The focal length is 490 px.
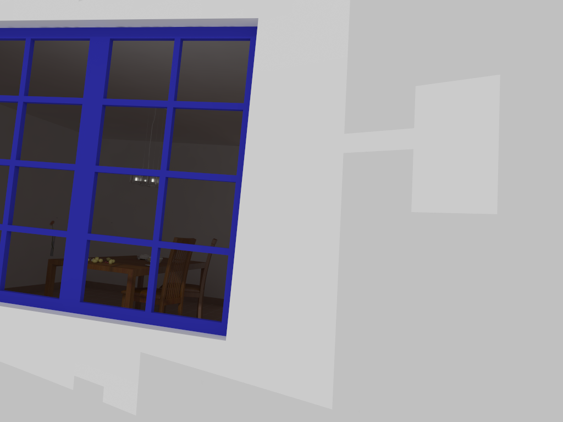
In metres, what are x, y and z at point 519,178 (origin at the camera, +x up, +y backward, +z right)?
(0.12, -1.88, 0.92)

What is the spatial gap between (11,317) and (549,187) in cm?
246

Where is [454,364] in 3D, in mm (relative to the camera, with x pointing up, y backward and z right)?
(-594, -1892, 673)

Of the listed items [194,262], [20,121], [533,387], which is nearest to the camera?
[533,387]

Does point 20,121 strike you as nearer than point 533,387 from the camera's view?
No

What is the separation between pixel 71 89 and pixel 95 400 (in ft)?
12.8

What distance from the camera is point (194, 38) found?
233 centimetres

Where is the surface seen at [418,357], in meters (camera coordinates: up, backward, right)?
(-0.58, -1.92, 0.54)

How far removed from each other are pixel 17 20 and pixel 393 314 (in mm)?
2316

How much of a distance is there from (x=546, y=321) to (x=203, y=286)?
408cm

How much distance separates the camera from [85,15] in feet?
7.81

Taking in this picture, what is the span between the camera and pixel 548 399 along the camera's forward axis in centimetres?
181

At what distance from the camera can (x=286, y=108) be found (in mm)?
2118

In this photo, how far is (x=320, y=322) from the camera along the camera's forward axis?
2021 millimetres

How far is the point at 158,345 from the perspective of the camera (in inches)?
85.8

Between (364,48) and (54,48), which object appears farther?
(54,48)

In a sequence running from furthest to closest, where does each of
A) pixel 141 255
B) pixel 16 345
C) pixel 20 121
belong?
pixel 141 255, pixel 20 121, pixel 16 345

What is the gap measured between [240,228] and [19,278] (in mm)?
5921

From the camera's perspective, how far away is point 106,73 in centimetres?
243

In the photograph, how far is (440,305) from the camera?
1918mm

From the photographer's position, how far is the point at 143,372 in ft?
7.18

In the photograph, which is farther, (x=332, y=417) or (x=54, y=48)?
(x=54, y=48)

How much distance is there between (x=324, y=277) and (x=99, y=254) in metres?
6.88
